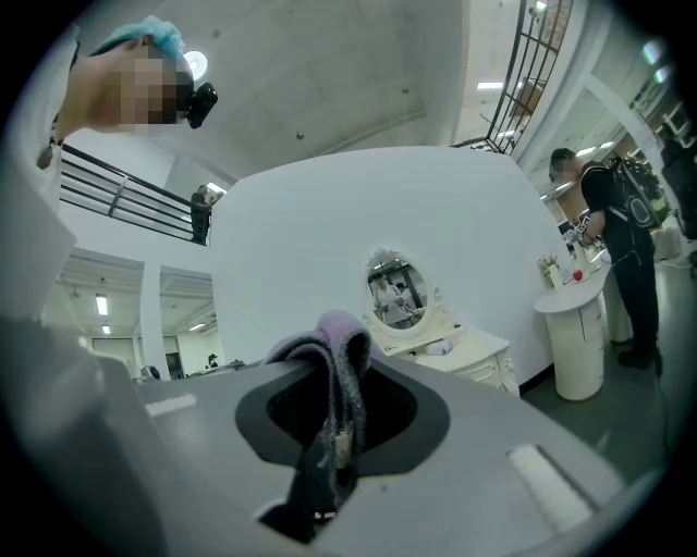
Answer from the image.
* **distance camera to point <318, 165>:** 1.77 m
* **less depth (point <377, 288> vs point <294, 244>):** point <377, 288>
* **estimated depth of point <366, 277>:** 1.37 m
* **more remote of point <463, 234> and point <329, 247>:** point <329, 247>
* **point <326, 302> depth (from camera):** 1.46 m
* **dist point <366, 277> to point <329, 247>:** 0.46 m
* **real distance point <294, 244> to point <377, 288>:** 0.97 m
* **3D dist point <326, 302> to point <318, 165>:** 1.61 m
